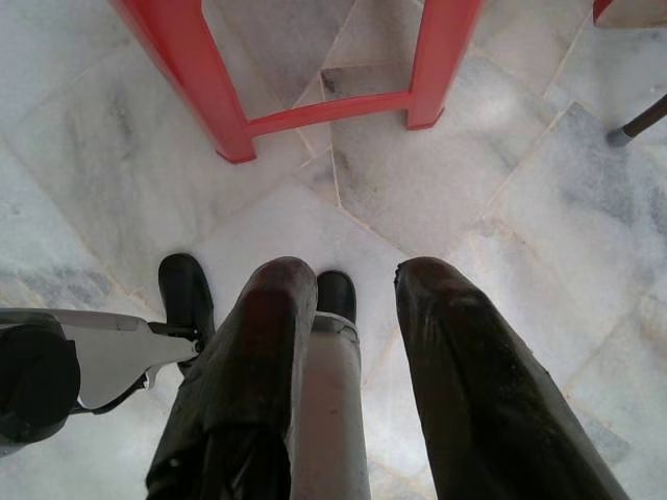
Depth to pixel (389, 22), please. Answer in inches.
24.5 inches
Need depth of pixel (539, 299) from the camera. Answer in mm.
628 millimetres
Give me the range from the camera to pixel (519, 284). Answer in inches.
24.7 inches
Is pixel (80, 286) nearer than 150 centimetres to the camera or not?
yes
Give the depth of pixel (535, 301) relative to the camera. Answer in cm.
62.9 centimetres
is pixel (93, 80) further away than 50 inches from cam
no
